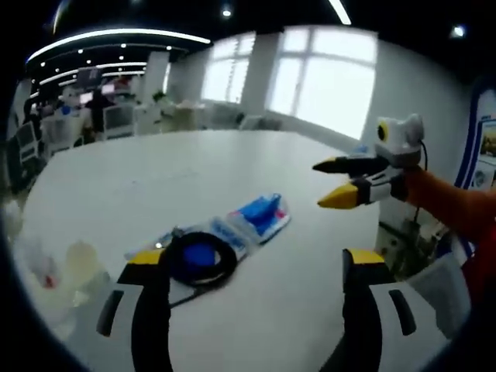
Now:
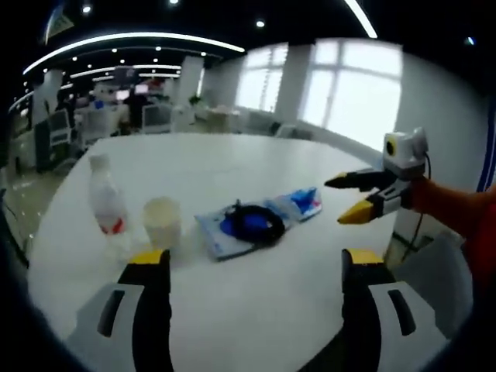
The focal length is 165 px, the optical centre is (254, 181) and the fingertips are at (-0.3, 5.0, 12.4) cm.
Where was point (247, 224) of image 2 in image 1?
[189, 261]
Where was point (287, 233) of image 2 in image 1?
[244, 262]
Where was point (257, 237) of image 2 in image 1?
[201, 279]
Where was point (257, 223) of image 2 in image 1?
[201, 258]
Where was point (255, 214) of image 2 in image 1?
[199, 244]
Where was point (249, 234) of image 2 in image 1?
[191, 275]
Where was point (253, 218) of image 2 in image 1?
[195, 252]
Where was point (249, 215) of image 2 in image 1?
[190, 247]
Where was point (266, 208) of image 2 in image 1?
[213, 235]
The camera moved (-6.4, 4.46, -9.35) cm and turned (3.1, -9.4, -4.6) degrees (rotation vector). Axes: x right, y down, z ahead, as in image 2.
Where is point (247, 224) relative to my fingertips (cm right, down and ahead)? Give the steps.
In image 1: (189, 261)
Lens distortion: too large to triangulate
Estimated depth ~ 32.9 cm
Right of the camera = (x - centre x) * depth / focal length = (247 - 254) * 32.9 / 165 = -1.4 cm
Down from the camera = (y - centre y) * depth / focal length = (224 - 181) * 32.9 / 165 = 8.6 cm
Offset = (right, down, depth) - fingertips = (-1.4, 8.6, 32.9) - (-0.3, 5.0, 12.4) = (-1.1, 3.6, 20.5) cm
Is that point where the fingertips would close? no
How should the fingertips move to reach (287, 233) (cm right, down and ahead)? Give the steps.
In image 1: (244, 262)
Lens distortion: too large to triangulate
Estimated depth ~ 34.9 cm
Right of the camera ~ 7.5 cm
Down from the camera ~ 11.5 cm
Offset = (right, down, depth) - fingertips = (7.5, 11.5, 34.9) - (-0.3, 5.0, 12.4) = (7.8, 6.5, 22.5) cm
Is that point where the fingertips would close? no
